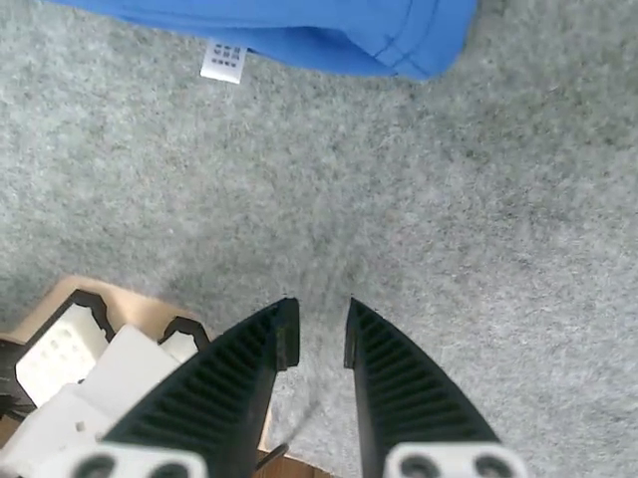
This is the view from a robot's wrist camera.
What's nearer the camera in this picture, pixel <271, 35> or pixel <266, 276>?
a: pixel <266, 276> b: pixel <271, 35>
b: pixel <271, 35>
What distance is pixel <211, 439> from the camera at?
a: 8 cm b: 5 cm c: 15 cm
a: 8 cm
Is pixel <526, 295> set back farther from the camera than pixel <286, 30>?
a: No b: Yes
b: Yes
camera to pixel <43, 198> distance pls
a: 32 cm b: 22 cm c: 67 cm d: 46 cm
b: 22 cm
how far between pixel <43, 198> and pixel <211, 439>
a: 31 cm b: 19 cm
b: 19 cm
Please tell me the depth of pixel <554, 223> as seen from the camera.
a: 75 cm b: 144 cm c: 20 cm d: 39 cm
c: 20 cm
